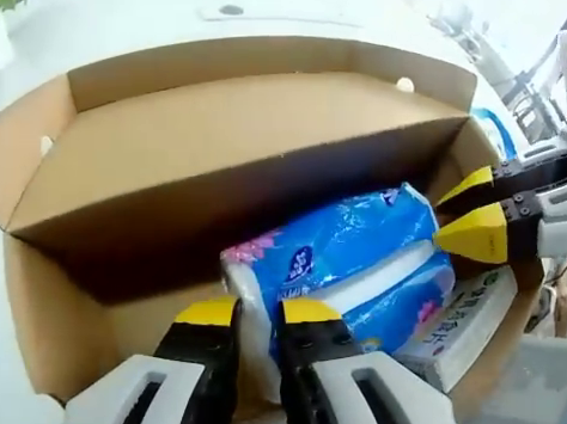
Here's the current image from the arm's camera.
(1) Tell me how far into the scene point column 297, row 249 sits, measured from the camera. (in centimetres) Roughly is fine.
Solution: 12
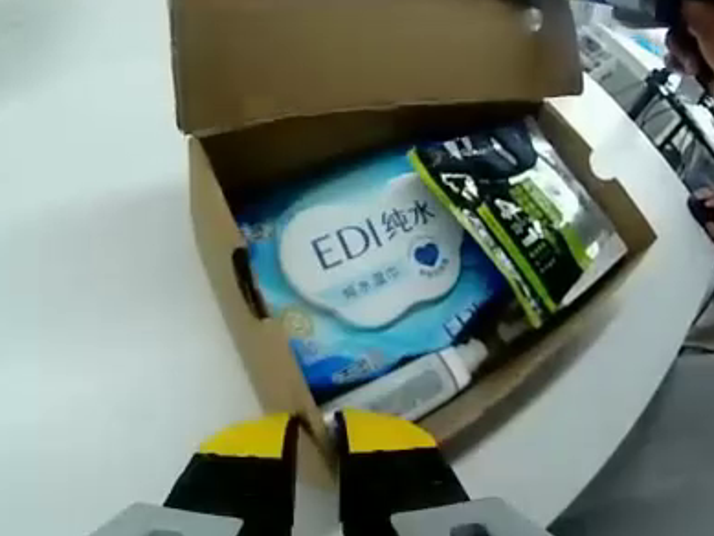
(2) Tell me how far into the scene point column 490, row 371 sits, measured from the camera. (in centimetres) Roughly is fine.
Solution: 21
